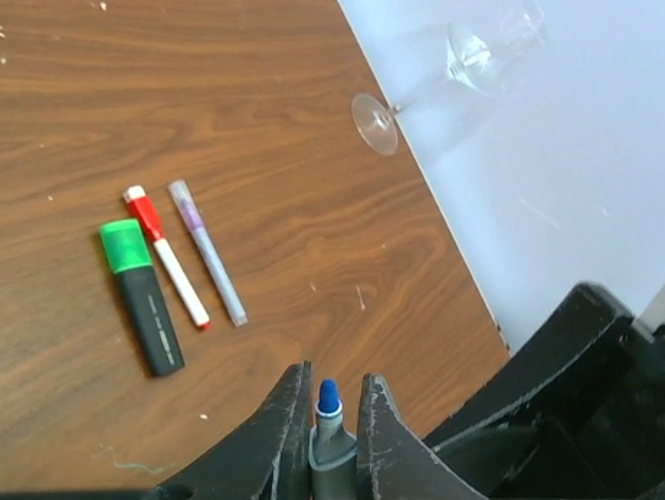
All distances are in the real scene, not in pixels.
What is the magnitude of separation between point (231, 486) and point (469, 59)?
606 mm

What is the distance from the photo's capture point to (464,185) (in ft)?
2.530

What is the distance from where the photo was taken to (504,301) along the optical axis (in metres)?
0.778

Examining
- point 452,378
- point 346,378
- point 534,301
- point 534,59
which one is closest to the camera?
point 346,378

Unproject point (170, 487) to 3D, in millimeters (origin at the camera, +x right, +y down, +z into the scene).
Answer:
(-21, 31, 73)

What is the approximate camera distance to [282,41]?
0.621m

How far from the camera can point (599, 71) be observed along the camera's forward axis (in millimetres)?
635

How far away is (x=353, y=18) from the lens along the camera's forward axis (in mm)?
810

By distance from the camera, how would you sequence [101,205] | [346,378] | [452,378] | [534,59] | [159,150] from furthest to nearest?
[534,59]
[452,378]
[346,378]
[159,150]
[101,205]

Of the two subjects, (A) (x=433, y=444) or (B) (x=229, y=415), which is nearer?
(A) (x=433, y=444)

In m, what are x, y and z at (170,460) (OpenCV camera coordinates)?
(-0.105, 0.136, 0.361)

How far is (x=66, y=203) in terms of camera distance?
0.381 metres

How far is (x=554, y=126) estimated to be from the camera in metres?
0.680

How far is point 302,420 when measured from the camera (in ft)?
0.354

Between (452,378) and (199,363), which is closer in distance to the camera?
(199,363)

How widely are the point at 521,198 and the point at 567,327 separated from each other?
1.889ft

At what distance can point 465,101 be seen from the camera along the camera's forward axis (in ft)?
2.430

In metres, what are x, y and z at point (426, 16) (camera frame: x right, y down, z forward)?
(0.124, -0.304, 0.745)

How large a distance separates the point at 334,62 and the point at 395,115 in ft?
0.456

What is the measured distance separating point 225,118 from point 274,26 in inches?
6.47

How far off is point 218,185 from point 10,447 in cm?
24.9

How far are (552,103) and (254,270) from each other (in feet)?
1.425

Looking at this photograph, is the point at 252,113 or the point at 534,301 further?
the point at 534,301
